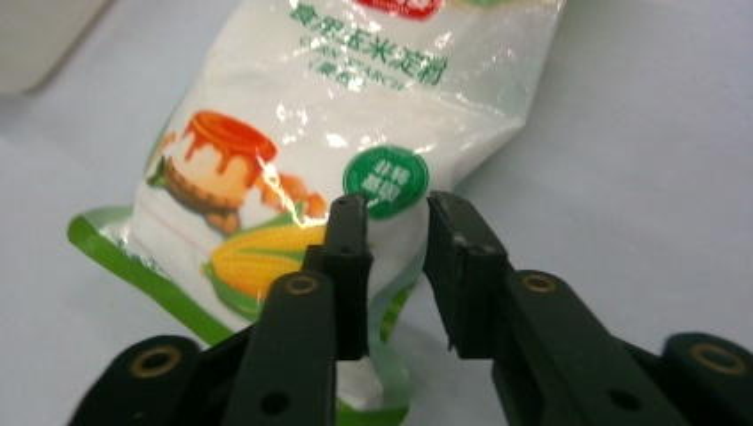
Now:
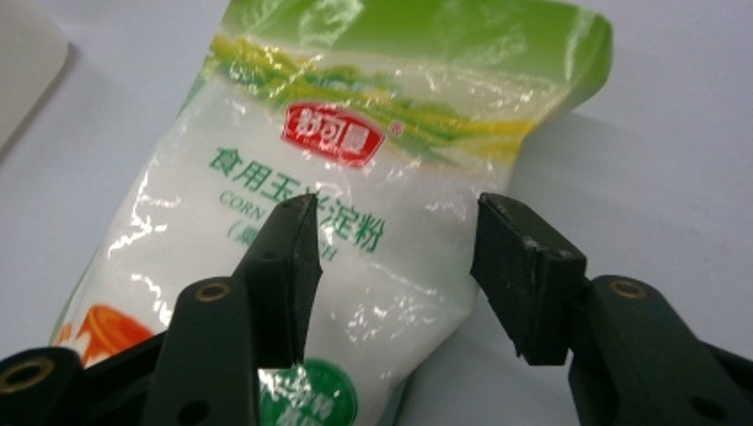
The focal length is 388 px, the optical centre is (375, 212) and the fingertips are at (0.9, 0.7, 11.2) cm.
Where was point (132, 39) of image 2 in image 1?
out of view
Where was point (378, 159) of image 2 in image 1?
[442, 13]
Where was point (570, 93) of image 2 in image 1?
out of view
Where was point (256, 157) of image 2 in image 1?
[330, 13]
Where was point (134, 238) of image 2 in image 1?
[228, 67]
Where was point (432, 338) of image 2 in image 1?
[491, 139]
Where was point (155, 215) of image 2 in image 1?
[245, 50]
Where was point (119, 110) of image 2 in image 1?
out of view
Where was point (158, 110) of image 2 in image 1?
out of view
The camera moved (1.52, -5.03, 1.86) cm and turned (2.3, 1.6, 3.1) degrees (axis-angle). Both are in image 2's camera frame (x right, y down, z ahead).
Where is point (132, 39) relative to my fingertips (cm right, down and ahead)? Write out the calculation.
Same point in image 1: out of view, so can't triangulate
Depth by eye ≈ 22.4 cm
Right of the camera ≈ -14.2 cm
Down from the camera ≈ -10.1 cm
From the fingertips = (right, down, depth) - fingertips = (-14.2, -10.1, 22.4) - (0.9, 0.7, 11.2) = (-15.1, -10.8, 11.2) cm
Between the fingers? no
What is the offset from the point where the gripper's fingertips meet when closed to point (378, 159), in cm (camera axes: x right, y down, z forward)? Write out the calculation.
Same point in image 1: (442, 13)
Lens distortion: small
Without the rotation = (442, 13) rotated by (-2.3, -1.6, -3.1) degrees = (420, 30)
Shift in y = 30 - 159 = -129 px
Pixels from centre = 30 - 212 = -182 px
Depth = (focal length · move down - pixels from centre · move ahead) / shift = (388 · (-5.03) - (-182) · 1.86) / (-129) = (-1951.64 - (-338.52)) / (-129) = -1613.12 / (-129) = 12.5 cm
Right of the camera = (x - centre x) · depth / focal length = (378 - 375) · 12.5 / 388 = 0.1 cm
Down from the camera = (y - centre y) · depth / focal length = (159 - 212) · 12.5 / 388 = -1.7 cm
From the fingertips = (right, down, depth) - fingertips = (0.1, -1.7, 12.5) - (0.9, 0.7, 11.2) = (-0.8, -2.4, 1.3) cm
Between the fingers? no
